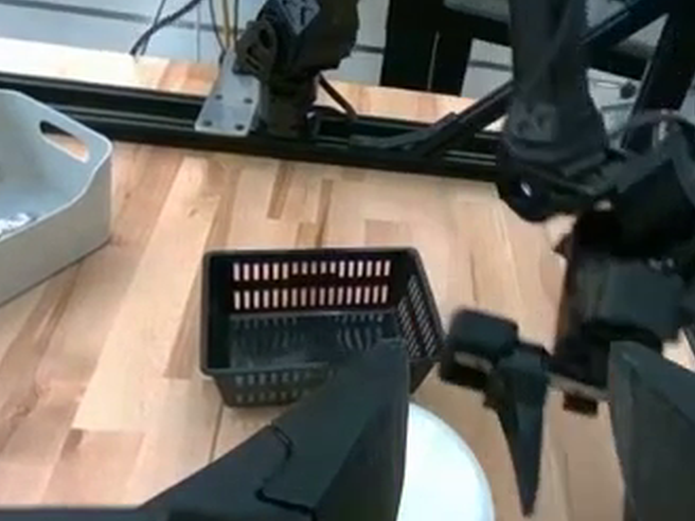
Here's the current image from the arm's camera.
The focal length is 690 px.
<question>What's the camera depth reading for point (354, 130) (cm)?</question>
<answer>71.4</answer>
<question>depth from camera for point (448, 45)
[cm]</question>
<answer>98.8</answer>
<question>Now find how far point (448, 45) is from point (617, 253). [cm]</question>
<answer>67.1</answer>
